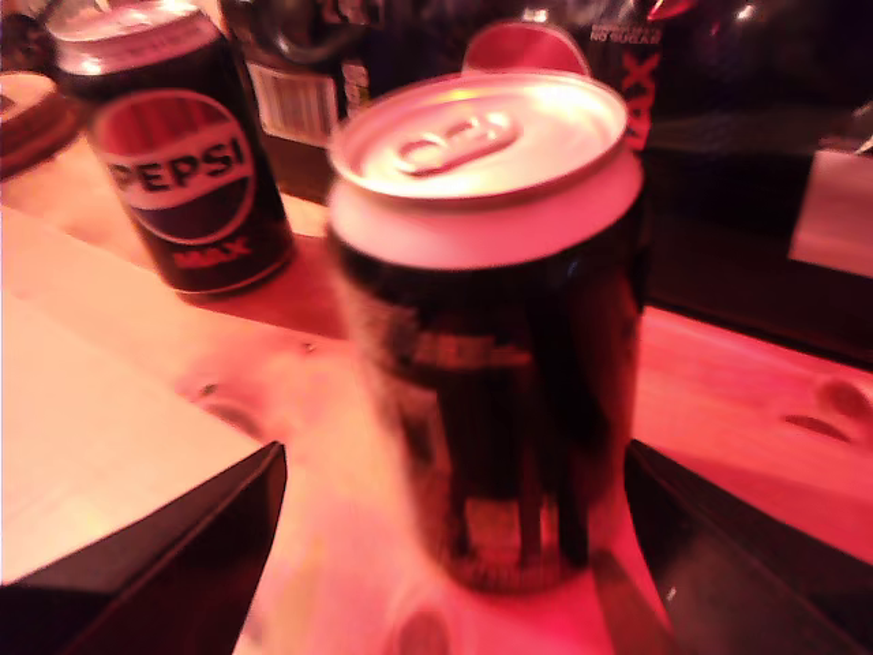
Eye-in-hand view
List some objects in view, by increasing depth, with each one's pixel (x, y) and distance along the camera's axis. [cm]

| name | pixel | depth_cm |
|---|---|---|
| black soda can | [489, 242] | 9.9 |
| black soda can | [160, 92] | 22.7 |

